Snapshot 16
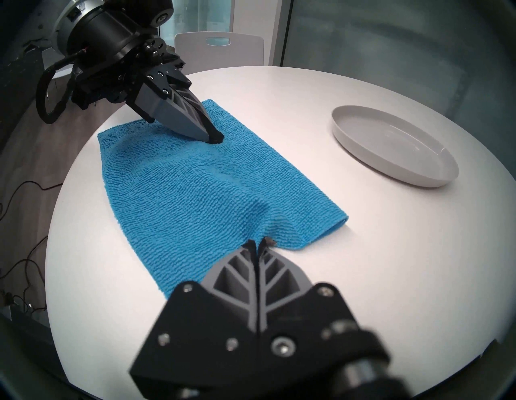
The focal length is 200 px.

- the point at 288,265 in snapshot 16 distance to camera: 87 millimetres.
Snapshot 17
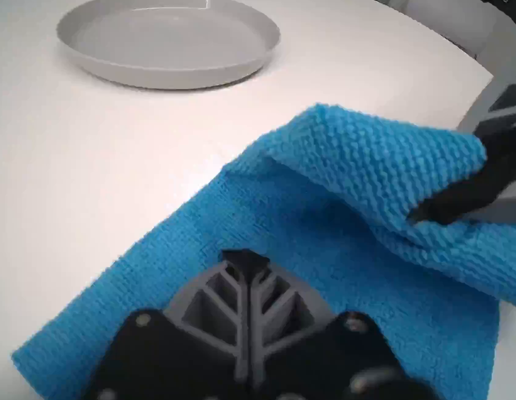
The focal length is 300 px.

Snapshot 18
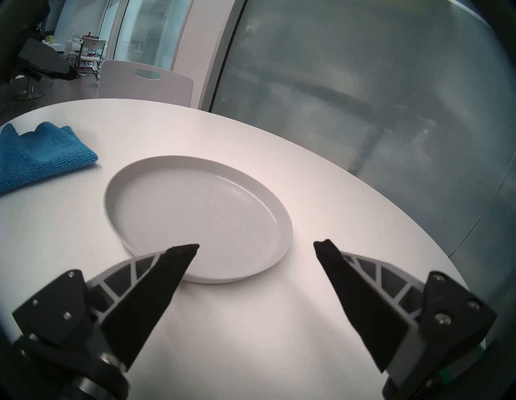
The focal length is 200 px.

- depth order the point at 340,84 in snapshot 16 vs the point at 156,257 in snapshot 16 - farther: The point at 340,84 in snapshot 16.
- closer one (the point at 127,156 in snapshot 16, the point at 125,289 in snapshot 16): The point at 125,289 in snapshot 16.
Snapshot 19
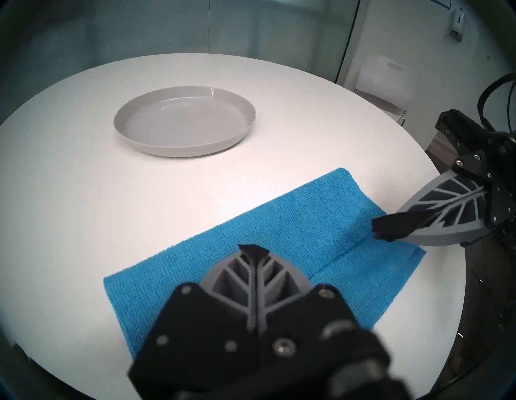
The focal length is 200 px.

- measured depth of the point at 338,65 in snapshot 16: 871 millimetres.
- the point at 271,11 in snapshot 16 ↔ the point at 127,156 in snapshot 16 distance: 1245 millimetres.
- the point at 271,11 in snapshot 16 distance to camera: 925 millimetres.
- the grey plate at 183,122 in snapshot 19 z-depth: 262 millimetres.
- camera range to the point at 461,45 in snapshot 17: 1341 millimetres.
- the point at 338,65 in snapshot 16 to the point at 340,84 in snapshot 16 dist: 536 millimetres.
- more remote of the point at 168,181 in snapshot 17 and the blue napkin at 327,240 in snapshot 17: The point at 168,181 in snapshot 17.
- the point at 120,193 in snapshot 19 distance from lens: 169 millimetres.
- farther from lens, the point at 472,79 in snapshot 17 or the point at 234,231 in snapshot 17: The point at 472,79 in snapshot 17.
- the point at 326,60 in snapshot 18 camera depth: 736 millimetres.
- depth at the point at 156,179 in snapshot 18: 224 millimetres.
